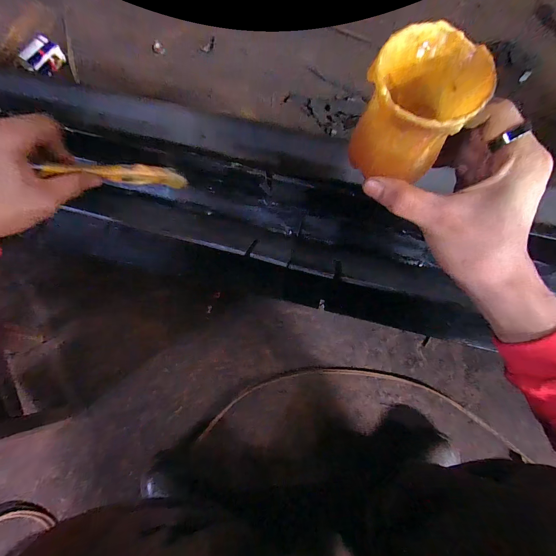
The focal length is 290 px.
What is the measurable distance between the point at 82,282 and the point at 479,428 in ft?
2.68

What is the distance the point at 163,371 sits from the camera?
57.6 cm

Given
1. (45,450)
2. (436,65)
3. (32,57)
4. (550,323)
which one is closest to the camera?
(436,65)

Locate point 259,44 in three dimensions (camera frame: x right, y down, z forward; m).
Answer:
(-0.048, -0.607, 0.753)

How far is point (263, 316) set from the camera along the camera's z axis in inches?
23.01

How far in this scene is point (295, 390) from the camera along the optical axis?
573 mm

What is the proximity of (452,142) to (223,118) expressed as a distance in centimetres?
26.3

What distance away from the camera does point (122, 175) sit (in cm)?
30.6

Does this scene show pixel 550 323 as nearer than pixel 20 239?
Yes

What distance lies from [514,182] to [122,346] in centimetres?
64.8

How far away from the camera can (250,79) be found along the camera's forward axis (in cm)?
76.4

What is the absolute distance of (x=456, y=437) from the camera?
0.54 meters

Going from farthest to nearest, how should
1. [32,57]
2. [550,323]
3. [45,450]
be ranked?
[32,57] → [45,450] → [550,323]

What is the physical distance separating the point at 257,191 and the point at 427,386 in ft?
1.61

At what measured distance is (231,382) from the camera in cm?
56.7

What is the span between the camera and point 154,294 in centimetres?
59.1

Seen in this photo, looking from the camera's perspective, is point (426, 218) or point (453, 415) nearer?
point (426, 218)

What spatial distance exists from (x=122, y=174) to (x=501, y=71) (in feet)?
3.26

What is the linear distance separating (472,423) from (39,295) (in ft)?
2.86

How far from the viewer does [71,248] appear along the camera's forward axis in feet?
1.88

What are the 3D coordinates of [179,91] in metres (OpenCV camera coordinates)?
(-0.252, -0.475, 0.739)

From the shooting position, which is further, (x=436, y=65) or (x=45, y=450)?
(x=45, y=450)

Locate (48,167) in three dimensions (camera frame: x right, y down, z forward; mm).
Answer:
(-197, -95, 248)
